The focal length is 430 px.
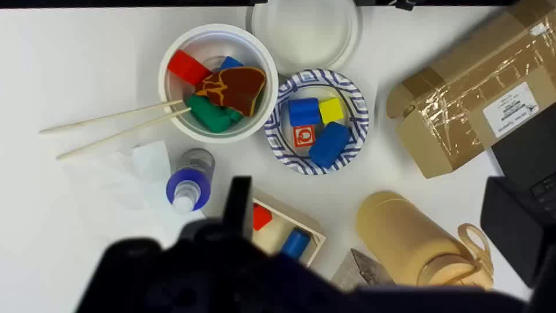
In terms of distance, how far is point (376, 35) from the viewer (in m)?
0.609

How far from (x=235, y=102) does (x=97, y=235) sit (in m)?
0.283

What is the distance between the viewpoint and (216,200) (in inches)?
24.93

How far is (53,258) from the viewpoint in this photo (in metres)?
0.627

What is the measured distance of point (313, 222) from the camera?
2.093ft

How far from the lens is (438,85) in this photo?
1.890 feet

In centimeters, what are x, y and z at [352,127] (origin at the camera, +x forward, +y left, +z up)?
(60.7, -10.7, 4.2)

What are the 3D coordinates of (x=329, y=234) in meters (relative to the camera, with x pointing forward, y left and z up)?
(0.663, -0.080, -0.120)

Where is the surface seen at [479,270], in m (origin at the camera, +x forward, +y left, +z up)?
(0.420, -0.198, -0.112)

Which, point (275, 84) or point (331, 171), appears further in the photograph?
point (331, 171)

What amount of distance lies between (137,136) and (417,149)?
1.293ft

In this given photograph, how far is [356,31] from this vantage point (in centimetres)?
59.1

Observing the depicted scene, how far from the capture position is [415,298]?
0.304 feet

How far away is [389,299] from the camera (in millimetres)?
92

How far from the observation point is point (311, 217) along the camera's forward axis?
65.4cm

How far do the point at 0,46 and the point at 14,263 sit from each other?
0.302 metres

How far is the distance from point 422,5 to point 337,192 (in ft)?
0.978

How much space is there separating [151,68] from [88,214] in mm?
227

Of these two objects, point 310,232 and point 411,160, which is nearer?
point 310,232

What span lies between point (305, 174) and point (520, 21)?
0.374 m
